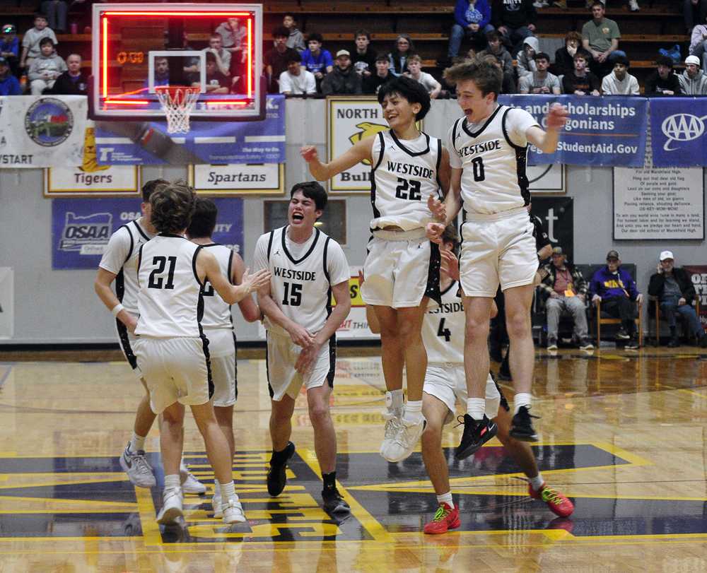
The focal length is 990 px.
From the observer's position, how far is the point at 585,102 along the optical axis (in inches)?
662

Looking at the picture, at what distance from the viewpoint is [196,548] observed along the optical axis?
5.60 meters

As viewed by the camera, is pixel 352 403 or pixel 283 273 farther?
pixel 352 403

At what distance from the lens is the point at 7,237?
16.6 meters

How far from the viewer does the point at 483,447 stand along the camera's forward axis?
8711 mm

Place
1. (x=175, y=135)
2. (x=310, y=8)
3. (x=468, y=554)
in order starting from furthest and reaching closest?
(x=310, y=8)
(x=175, y=135)
(x=468, y=554)

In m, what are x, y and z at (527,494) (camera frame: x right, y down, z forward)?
(1.23, 1.47, 6.99)

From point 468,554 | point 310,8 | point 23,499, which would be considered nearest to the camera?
point 468,554

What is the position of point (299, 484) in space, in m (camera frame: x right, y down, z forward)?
(-0.40, 1.47, 7.36)

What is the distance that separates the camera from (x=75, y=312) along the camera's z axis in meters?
16.7

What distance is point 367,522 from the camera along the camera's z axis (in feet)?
20.4

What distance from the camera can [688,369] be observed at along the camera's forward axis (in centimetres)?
1385

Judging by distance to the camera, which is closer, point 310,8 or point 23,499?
point 23,499

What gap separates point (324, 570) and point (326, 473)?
54.9 inches

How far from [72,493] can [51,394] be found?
17.1ft

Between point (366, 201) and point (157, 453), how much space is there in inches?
369

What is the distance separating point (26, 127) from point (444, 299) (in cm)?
1146

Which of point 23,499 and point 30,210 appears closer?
point 23,499

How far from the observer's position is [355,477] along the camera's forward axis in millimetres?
7488

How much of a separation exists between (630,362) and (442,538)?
9.49 m

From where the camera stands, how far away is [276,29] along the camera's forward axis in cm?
1702

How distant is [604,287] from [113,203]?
27.6ft

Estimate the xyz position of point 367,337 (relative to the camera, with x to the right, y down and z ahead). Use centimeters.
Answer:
(25, 88, 1712)
